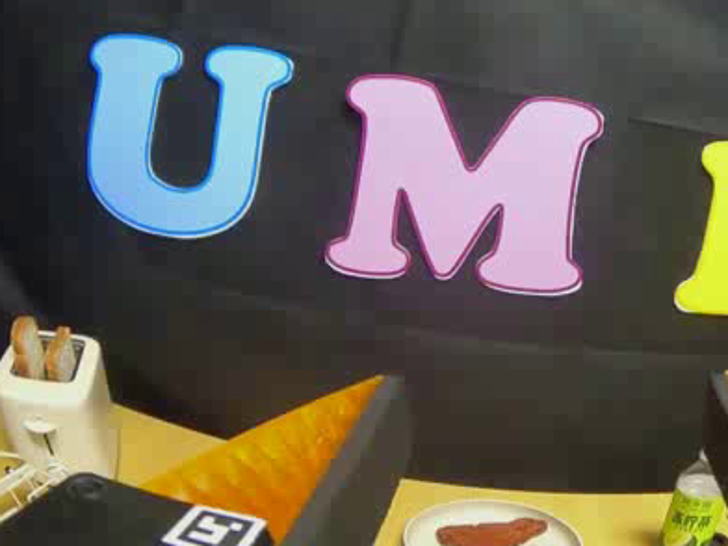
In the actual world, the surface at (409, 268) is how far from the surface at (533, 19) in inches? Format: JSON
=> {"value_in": 16.7}
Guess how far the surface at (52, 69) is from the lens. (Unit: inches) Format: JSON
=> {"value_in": 32.5}
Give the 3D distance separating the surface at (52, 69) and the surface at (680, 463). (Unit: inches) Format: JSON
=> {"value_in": 47.1}
